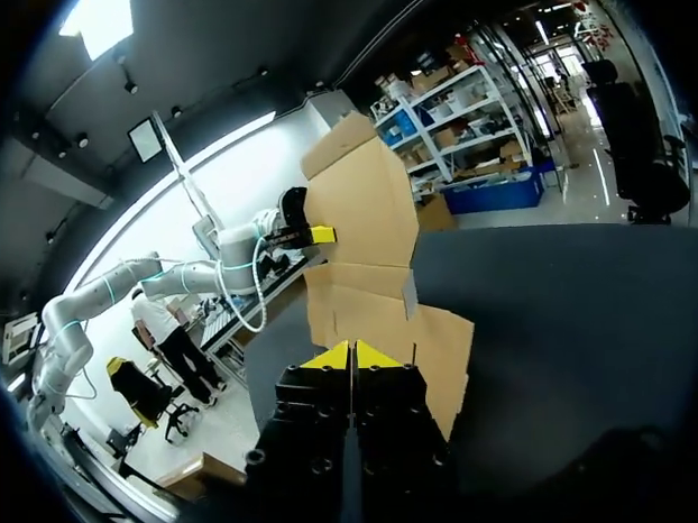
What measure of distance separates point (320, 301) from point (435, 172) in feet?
10.71

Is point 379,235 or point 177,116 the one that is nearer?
point 379,235

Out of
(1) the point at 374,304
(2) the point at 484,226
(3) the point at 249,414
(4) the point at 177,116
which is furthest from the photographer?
(4) the point at 177,116

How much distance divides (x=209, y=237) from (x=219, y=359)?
2.974 ft

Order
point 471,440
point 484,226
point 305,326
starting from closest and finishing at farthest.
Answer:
point 471,440
point 305,326
point 484,226

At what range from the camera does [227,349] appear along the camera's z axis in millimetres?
2399

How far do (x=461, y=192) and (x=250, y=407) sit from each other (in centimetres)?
297.2

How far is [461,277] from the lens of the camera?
0.44 metres

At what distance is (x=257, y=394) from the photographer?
48.4 centimetres

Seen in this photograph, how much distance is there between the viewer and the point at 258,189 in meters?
3.18

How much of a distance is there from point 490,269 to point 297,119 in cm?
401.1

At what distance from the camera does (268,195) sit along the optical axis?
3259 millimetres

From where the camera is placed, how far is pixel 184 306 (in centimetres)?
273.4

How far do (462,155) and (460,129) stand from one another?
1.450 ft

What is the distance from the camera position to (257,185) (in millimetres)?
3169

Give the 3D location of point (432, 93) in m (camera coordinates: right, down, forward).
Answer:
(0.912, -1.852, 2.004)

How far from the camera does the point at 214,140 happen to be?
96.96 inches

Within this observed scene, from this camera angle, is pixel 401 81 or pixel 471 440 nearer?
pixel 471 440

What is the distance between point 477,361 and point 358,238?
0.775 feet

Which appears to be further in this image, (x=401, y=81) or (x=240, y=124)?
(x=240, y=124)

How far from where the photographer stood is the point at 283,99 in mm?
3048

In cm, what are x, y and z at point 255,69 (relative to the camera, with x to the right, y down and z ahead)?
(-143.9, -290.9, 247.6)

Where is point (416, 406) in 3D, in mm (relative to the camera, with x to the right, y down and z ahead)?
(23, 50, 67)
